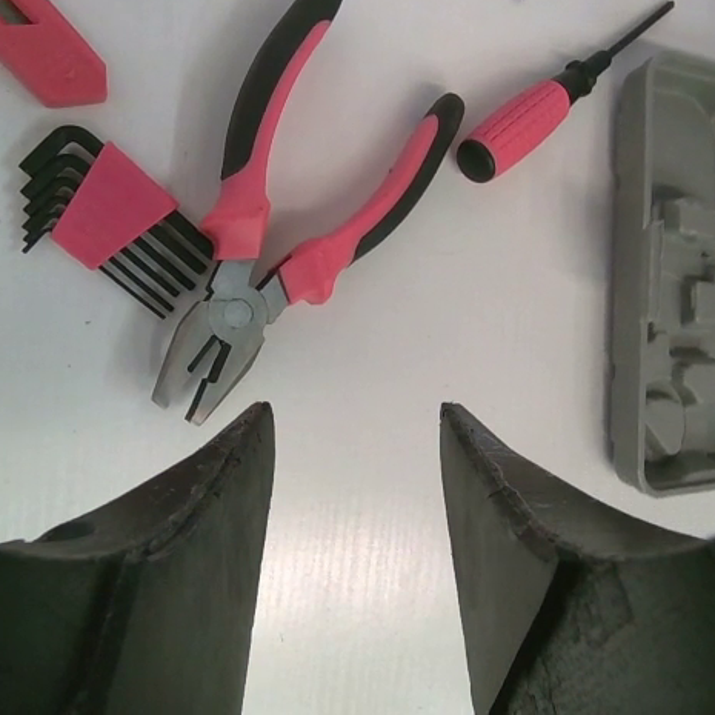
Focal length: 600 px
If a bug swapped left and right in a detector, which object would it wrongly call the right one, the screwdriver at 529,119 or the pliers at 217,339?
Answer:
The pliers
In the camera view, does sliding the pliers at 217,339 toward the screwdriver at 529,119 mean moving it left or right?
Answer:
Right
